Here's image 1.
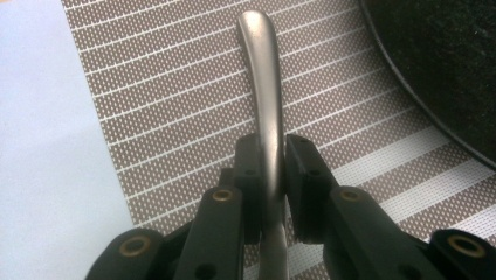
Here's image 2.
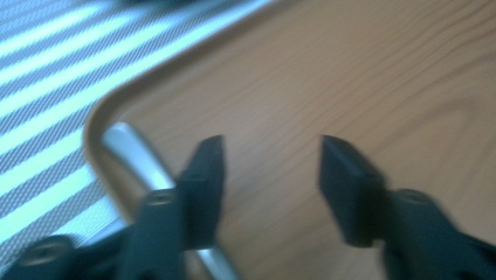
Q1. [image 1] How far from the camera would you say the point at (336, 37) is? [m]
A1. 0.135 m, roughly.

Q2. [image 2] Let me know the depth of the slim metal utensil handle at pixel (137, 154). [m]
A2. I'd say 0.136 m.

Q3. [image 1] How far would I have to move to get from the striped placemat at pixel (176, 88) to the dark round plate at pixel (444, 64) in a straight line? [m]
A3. ~0.130 m

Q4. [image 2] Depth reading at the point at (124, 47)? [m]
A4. About 0.171 m from the camera.

